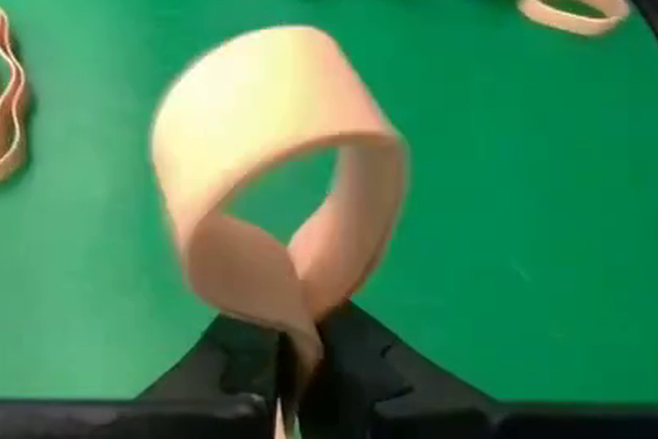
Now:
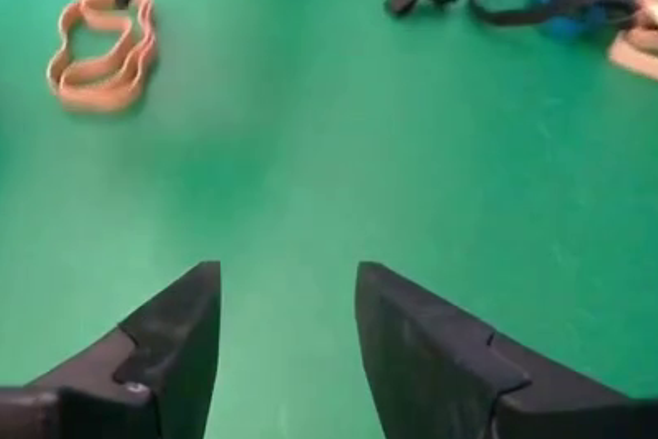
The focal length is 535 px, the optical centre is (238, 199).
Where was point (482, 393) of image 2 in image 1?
on the gripper
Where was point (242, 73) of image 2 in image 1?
[140, 99]
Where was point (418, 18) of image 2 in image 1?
out of view
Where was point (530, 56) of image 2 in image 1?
[445, 23]
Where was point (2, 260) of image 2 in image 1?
out of view
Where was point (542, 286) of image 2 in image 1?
[502, 305]
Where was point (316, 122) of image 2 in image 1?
hidden
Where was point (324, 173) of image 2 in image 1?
[261, 216]
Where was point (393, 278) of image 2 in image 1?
on the gripper
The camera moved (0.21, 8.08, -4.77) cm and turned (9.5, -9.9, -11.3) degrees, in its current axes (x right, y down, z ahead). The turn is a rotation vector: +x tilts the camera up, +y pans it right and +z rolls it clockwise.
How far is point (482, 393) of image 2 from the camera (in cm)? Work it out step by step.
In image 1: it moves with the camera, so can't triangulate
Depth ~ 6.0 cm
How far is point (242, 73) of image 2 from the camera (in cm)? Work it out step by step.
In image 1: (140, 99)
Lens distortion: small
Corrected for the turn = (140, 99) rotated by (-9.5, 9.9, 11.3) degrees = (246, 182)
Shift in y = 182 - 73 = 109 px
Pixels from centre = 182 - 199 = -17 px
Depth = (focal length * move down - pixels from centre * move ahead) / shift = (535 * 8.08 - (-17) * (-4.77)) / 109 = (4322.8 - 81.09) / 109 = 4241.71 / 109 = 38.9 cm
